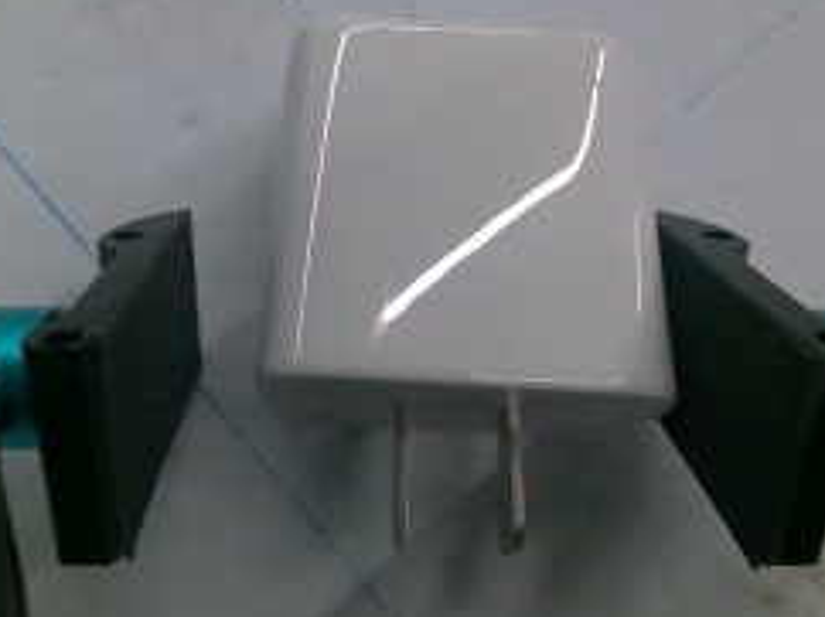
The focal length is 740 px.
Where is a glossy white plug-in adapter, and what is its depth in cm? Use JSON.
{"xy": [465, 291], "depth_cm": 7.8}
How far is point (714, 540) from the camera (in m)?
0.100
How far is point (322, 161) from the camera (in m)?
0.082
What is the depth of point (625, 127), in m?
0.086
